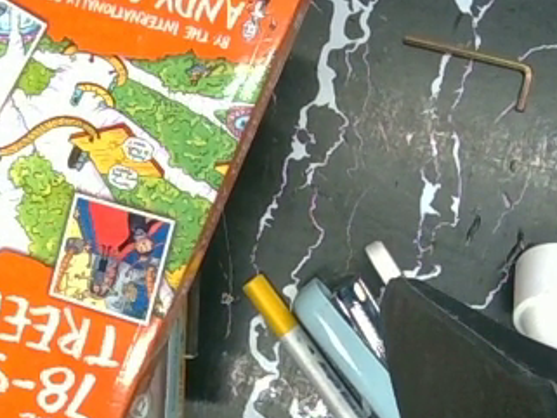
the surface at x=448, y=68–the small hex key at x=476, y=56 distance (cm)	1.3
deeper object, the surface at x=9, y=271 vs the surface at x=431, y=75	surface at x=431, y=75
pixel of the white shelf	Not in this picture
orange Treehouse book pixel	x=68, y=118
